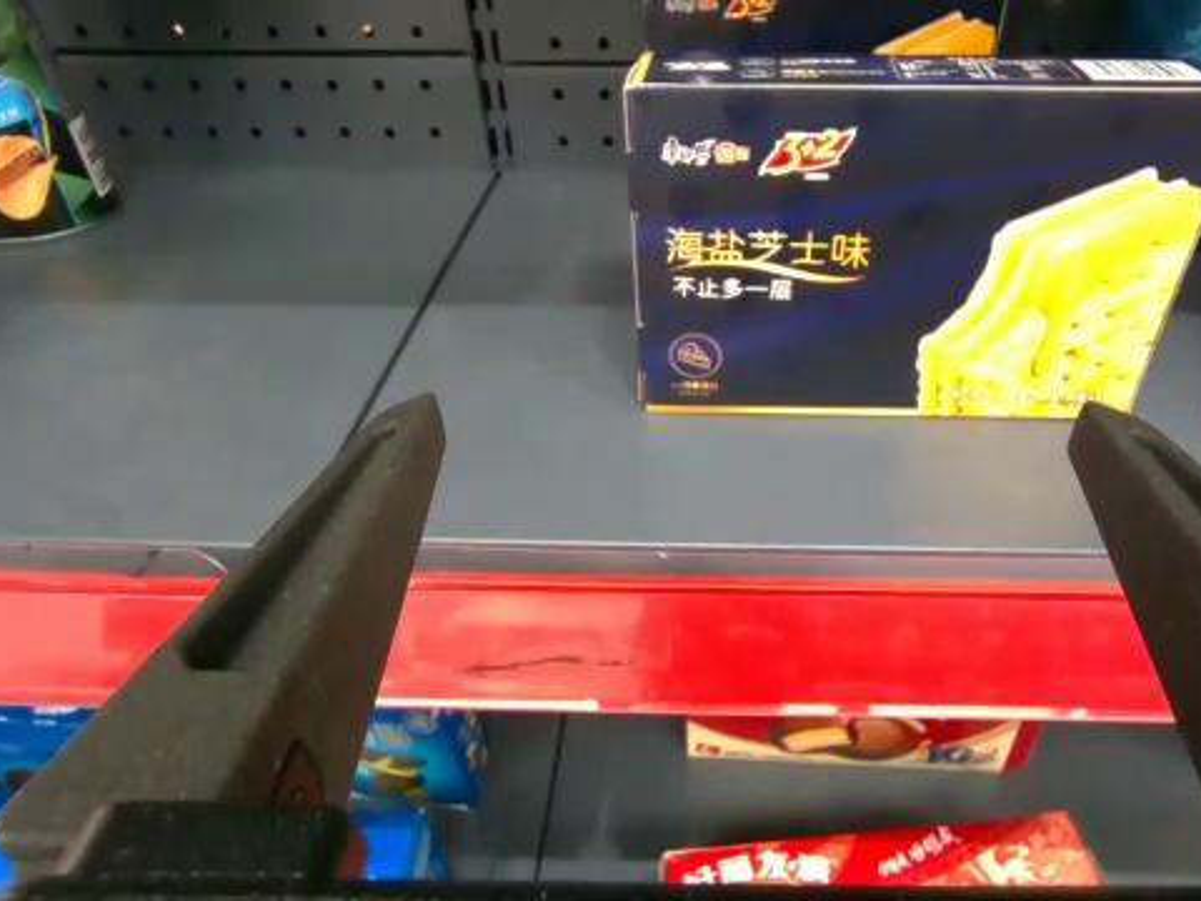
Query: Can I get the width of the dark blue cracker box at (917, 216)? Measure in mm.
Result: It measures about 106 mm.
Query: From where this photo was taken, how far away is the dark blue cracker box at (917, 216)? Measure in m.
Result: Around 0.229 m.
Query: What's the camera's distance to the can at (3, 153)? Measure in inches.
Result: It's about 14.5 in away.
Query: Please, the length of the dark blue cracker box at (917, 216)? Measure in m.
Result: That's around 0.158 m.
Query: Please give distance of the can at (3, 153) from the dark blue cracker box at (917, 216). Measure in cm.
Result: approx 40.7 cm
